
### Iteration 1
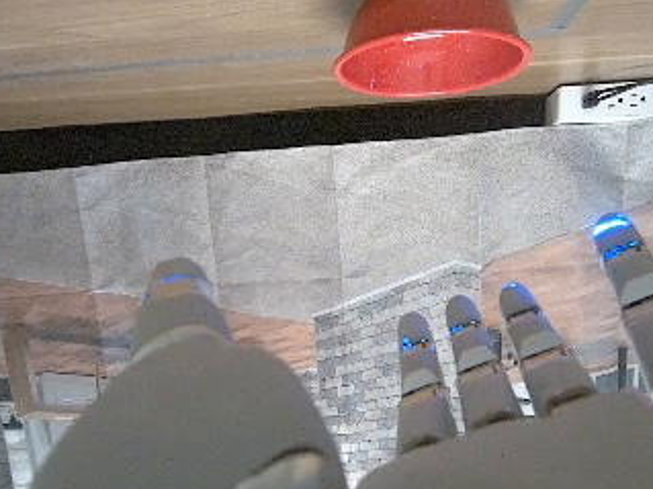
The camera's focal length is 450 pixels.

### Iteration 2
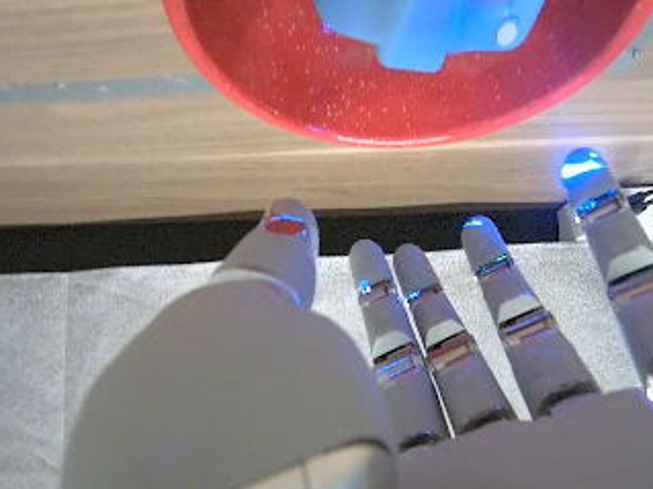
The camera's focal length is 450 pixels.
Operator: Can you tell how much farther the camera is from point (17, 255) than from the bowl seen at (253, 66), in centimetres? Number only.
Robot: 36.7
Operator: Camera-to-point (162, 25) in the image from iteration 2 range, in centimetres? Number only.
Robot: 25.4
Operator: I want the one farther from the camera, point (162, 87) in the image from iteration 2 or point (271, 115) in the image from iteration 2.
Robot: point (162, 87) in the image from iteration 2
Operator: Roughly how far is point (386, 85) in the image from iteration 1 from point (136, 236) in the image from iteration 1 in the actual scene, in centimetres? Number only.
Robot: 53.8
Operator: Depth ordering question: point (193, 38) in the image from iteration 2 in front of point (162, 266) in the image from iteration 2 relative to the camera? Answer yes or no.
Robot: yes
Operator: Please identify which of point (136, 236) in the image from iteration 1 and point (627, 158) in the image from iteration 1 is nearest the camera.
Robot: point (627, 158) in the image from iteration 1
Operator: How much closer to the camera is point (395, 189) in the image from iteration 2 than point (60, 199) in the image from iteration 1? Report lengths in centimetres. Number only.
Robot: 37.9
